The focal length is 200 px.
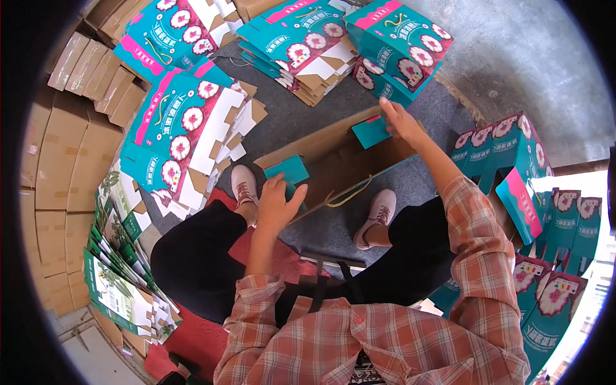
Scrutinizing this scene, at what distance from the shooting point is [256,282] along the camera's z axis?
30.9cm

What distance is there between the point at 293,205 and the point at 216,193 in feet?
1.656

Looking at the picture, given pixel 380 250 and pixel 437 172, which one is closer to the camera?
pixel 437 172

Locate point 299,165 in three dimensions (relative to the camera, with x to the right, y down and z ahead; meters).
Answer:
(-0.057, -0.064, 0.484)

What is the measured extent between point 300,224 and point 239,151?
36.2 cm

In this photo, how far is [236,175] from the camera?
68.5 cm

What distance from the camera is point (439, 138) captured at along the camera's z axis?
796 millimetres

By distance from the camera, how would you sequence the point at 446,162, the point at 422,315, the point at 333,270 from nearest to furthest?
1. the point at 422,315
2. the point at 446,162
3. the point at 333,270

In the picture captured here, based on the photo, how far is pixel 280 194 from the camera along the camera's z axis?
38.1cm

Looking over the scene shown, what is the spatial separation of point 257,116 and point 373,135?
1.540ft

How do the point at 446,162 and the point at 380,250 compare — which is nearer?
the point at 446,162

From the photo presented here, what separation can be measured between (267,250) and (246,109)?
571 millimetres

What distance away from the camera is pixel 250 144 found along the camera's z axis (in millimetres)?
741

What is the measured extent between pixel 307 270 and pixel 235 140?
1.869ft

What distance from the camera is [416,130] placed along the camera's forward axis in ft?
1.112

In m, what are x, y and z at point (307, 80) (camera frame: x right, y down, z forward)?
(-0.058, -0.423, 0.671)

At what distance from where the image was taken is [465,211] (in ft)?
0.810

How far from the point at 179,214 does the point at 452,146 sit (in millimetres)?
1263

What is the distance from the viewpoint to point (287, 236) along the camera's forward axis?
719 mm

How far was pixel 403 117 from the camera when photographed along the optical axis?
35.1 centimetres

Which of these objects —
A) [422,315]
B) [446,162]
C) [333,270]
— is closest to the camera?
[422,315]

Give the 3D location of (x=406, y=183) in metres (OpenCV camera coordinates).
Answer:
(0.343, -0.031, 0.760)
